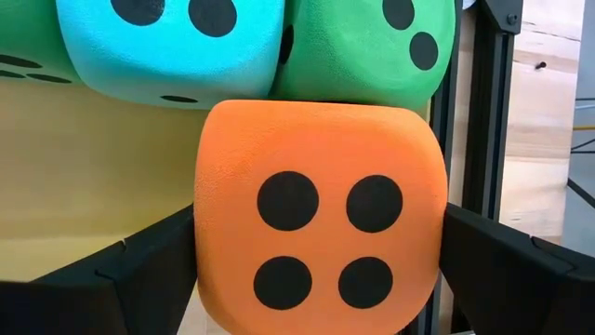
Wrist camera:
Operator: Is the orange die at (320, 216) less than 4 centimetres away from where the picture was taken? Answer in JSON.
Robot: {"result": false}
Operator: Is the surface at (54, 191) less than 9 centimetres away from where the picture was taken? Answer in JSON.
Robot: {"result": false}
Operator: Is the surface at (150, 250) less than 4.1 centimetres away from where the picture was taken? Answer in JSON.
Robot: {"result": false}
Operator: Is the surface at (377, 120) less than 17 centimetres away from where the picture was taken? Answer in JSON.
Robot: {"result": true}
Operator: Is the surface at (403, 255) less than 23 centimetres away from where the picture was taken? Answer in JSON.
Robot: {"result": true}
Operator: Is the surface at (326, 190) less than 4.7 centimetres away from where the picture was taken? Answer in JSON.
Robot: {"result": false}
